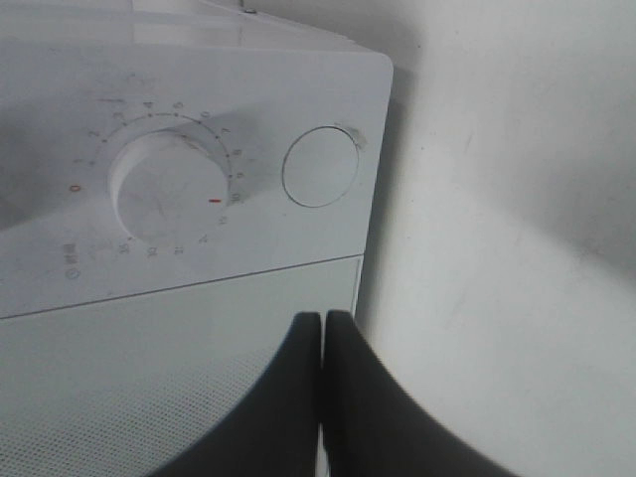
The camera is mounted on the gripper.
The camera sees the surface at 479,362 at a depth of 181 mm.
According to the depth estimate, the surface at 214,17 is 271 mm from the camera.
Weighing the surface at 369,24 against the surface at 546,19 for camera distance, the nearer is the surface at 546,19.
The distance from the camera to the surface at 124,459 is 223 mm.
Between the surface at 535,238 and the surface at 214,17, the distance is 205 mm.
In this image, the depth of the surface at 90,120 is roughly 161 mm.
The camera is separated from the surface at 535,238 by 155 mm.
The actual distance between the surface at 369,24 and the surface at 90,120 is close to 137 mm.
